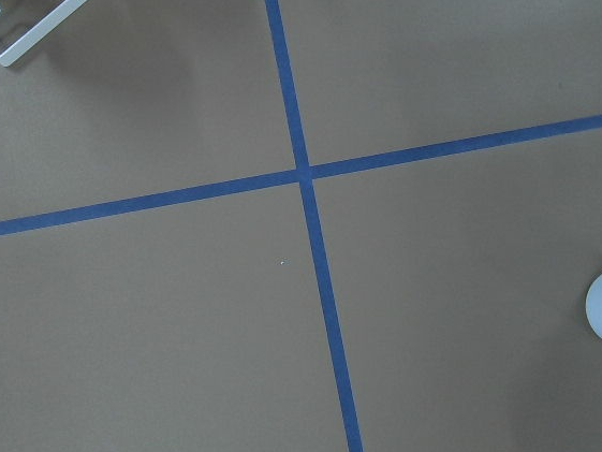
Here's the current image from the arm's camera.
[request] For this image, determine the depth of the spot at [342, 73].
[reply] 14.9 inches
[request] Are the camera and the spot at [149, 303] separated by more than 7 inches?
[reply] yes
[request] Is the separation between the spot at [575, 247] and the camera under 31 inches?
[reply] yes
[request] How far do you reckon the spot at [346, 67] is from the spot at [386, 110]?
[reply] 1.8 inches
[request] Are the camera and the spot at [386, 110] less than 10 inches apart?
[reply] no
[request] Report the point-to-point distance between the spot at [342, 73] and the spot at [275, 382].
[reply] 9.3 inches
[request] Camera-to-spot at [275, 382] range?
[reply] 14.3 inches
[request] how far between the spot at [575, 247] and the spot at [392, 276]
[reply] 5.5 inches
